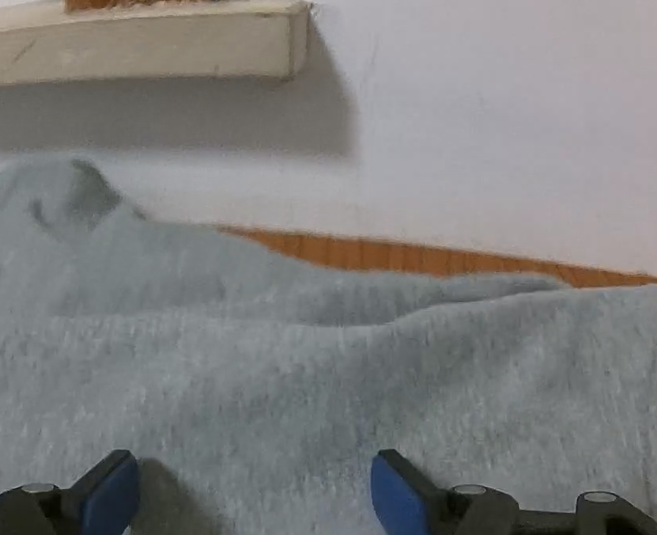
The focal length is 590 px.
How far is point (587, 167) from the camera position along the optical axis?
27.0cm

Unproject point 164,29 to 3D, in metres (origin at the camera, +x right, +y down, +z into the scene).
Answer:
(-0.064, -0.098, 0.222)

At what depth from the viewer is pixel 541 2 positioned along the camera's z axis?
9.21 inches

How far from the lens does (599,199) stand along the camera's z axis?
0.28 meters

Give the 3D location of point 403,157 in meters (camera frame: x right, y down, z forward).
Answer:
(0.036, -0.053, 0.279)

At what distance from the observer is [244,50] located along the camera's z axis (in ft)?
0.74

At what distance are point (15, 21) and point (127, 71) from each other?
0.07m

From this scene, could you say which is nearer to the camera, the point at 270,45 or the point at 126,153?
the point at 270,45

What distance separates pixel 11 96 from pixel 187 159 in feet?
0.35

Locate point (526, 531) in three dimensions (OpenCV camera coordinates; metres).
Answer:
(0.033, 0.041, 0.084)

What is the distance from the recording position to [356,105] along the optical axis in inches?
10.57

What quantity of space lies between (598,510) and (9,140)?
324mm

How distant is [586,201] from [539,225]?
0.091 feet

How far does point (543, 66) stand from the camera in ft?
0.82

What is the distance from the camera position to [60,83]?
0.27 meters

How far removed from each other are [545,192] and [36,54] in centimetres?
24.6

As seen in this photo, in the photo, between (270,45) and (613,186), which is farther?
(613,186)

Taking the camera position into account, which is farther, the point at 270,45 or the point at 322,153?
the point at 322,153

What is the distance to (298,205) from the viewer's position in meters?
0.30

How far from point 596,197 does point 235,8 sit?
192mm

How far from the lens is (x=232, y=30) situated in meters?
0.22
